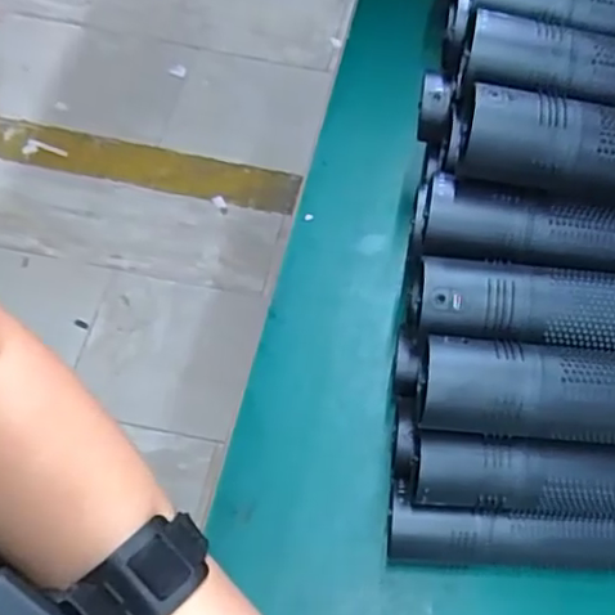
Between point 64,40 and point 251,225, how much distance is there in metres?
0.653

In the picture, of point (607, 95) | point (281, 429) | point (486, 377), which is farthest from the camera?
point (281, 429)

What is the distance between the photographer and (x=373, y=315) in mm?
595

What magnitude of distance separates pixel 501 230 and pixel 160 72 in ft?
4.685

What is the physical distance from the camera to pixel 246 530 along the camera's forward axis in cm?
51.2

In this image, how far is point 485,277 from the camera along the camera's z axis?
0.446m

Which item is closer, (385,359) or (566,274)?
(566,274)

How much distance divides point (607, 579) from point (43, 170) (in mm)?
1416

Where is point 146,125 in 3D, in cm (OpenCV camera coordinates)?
(-34.1, -38.8, 170.5)

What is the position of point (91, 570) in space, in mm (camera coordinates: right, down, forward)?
(-88, 108, 312)

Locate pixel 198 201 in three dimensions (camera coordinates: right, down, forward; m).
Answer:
(-0.213, -0.210, 1.563)

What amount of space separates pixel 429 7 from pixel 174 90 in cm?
109.8

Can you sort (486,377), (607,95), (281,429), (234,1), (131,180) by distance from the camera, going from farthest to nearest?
1. (234,1)
2. (131,180)
3. (281,429)
4. (607,95)
5. (486,377)

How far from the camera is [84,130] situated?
1.726 meters

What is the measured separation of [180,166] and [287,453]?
115.9 cm

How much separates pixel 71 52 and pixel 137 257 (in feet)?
1.915

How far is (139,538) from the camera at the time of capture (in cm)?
31.7

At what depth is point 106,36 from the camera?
1800 millimetres

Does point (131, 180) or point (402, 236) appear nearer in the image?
point (402, 236)

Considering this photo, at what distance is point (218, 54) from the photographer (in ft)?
5.766

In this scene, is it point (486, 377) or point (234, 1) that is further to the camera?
point (234, 1)

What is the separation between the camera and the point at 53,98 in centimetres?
173.5

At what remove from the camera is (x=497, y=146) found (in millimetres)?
442
